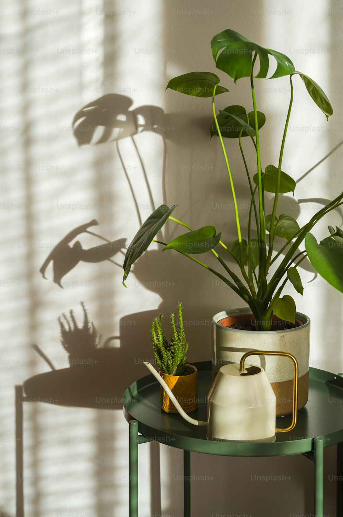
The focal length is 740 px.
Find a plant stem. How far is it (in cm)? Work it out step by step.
Location: (260, 197)
Endpoints: (254, 56), (262, 292)
Apparent span = √((262 - 254)² + (292 - 56)²) = 236 px
Real span ≈ 46.5 cm
Depth = focal length · real span / apparent span = 740 · 46.5 / 236 = 145.8 cm
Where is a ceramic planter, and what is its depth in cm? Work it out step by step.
Location: (269, 341)
Endpoints: (213, 319), (308, 380)
Apparent span = √((308 - 213)² + (380 - 319)²) = 113 px
Real span ≈ 21.4 cm
Depth = focal length · real span / apparent span = 740 · 21.4 / 113 = 140.1 cm
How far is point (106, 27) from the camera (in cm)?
166.6
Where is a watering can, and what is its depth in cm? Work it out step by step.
Location: (240, 403)
Endpoints: (174, 405), (297, 401)
Apparent span = √((297 - 174)² + (405 - 401)²) = 123 px
Real span ≈ 21.8 cm
Depth = focal length · real span / apparent span = 740 · 21.8 / 123 = 131.2 cm
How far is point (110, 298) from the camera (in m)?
1.731
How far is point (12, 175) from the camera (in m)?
1.706
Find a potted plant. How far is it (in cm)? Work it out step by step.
Location: (174, 365)
Endpoints: (161, 313), (186, 412)
Apparent span = √((186 - 161)² + (412 - 313)²) = 102 px
Real span ≈ 20.1 cm
Depth = focal length · real span / apparent span = 740 · 20.1 / 102 = 145.8 cm
